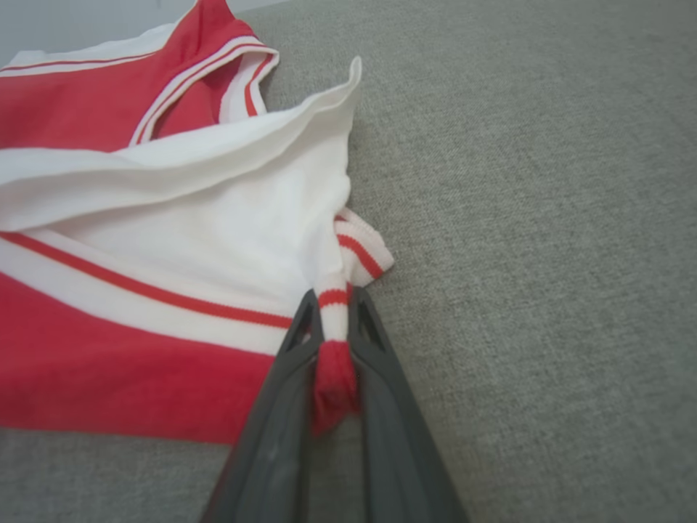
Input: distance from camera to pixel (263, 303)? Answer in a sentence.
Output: In this image, the depth of pixel (263, 303) is roughly 9.8 centimeters.
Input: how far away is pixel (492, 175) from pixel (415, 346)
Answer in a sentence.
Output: Pixel (415, 346) and pixel (492, 175) are 6.6 centimeters apart.
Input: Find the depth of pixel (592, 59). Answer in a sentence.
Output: The z-distance from the camera to pixel (592, 59) is 15.6 centimeters.
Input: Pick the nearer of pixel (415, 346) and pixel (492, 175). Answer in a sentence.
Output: In the comparison between pixel (415, 346) and pixel (492, 175), the closer to the camera is pixel (415, 346).
